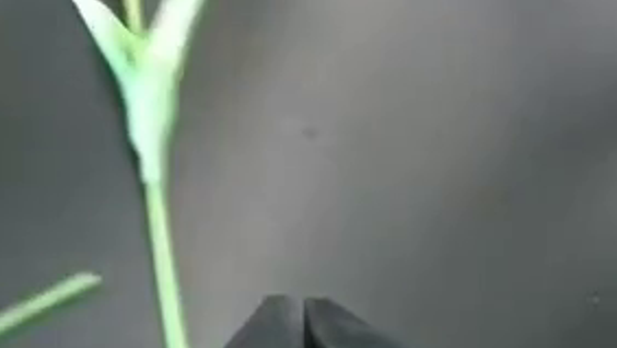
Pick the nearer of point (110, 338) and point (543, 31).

Should be point (110, 338).

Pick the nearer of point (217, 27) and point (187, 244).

Should be point (187, 244).

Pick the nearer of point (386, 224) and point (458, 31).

Should be point (386, 224).

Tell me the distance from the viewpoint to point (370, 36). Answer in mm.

Approximately 359mm.

